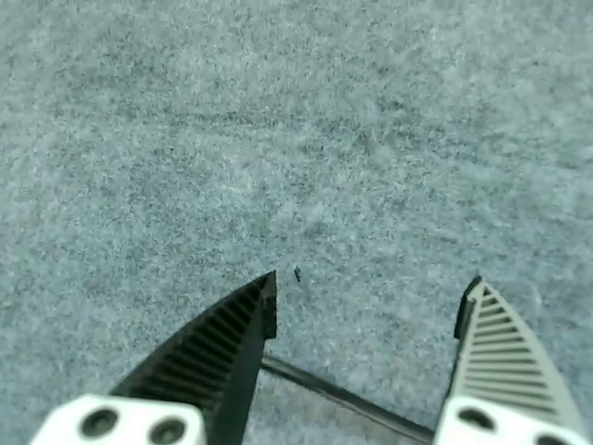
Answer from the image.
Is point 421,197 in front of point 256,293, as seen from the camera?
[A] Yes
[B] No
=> B
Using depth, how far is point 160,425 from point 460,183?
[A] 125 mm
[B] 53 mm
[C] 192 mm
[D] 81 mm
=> A
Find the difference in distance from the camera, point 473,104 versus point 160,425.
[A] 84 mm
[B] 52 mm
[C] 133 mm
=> A
